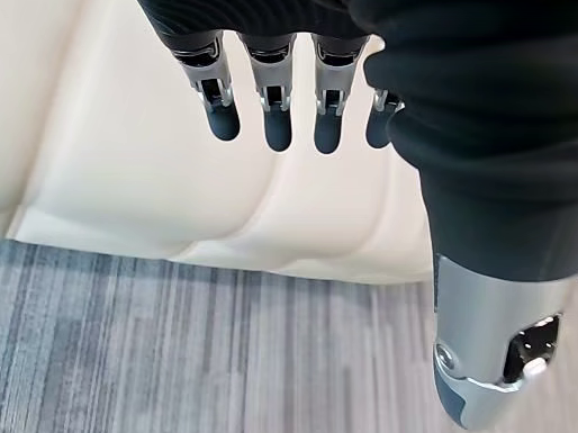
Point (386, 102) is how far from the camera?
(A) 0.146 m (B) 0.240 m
(A)

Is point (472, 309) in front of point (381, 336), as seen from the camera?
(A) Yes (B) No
(A)

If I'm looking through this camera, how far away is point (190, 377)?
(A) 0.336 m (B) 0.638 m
(B)

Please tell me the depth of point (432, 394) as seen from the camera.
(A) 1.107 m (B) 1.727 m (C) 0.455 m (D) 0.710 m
(A)

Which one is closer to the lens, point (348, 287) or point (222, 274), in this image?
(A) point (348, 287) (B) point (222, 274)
(B)

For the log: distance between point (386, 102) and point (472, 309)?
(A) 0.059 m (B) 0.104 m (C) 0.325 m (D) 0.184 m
(B)

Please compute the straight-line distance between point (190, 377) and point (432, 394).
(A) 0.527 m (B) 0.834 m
(B)

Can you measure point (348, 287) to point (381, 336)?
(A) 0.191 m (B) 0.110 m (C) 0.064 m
(A)

